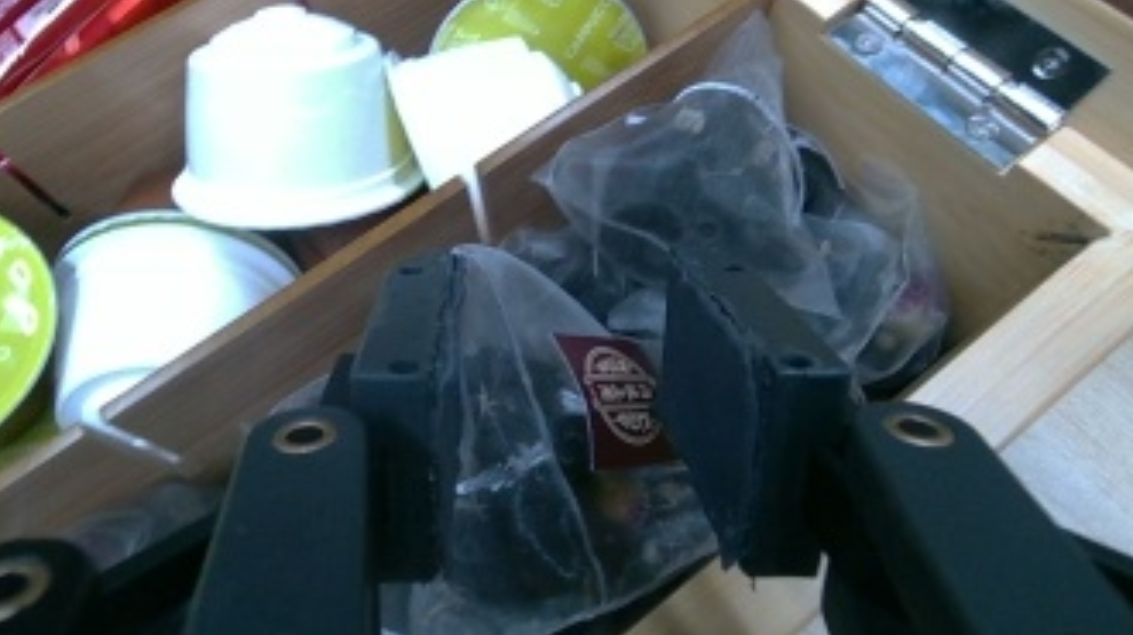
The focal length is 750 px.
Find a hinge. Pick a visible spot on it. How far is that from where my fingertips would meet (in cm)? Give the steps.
Where the fingertips would meet: pixel (559, 297), depth ≈ 11.2 cm
Hinge: pixel (990, 73), depth ≈ 12.3 cm
Ahead = object depth - fingertip depth = 12.3 - 11.2 = 1.1 cm
Right of the fingertips ≈ 7.3 cm
Down from the fingertips ≈ -3.6 cm
Distance = sqrt(ahead^2 + right^2 + down^2) = sqrt(1.1^2 + 7.3^2 + (-3.6)^2) = 8.2 cm
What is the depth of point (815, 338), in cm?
7.5
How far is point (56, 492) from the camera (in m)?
0.114
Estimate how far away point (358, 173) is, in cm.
14.3
